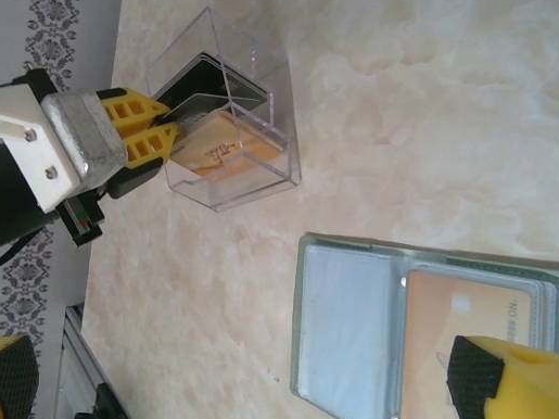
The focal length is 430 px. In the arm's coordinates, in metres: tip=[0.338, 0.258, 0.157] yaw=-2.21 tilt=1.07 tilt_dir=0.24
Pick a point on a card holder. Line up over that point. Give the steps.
Card holder: pixel (344, 333)
Where the gripper would land: (520, 310)
Gap right in the picture ≈ -0.092 m
Gap up in the picture ≈ -0.021 m
Picture right, in the arm's axes = (cos(yaw), sin(yaw)) = (cos(-2.21), sin(-2.21)) = (-0.597, -0.803)
Picture up, in the arm's axes = (-sin(yaw), cos(yaw)) = (0.803, -0.597)
Move = gap right × picture right + gap up × picture up = -0.092 × (-0.597, -0.803) + (-0.021) × (0.803, -0.597) = (0.038, 0.086) m
Target = tip + move = (0.338, 0.258) + (0.038, 0.086) = (0.376, 0.344) m
Length of the move = √(0.038² + 0.086²) = 0.094 m
Lined up already (within 0.02 m)? 0.094 ≥ 0.02, so no
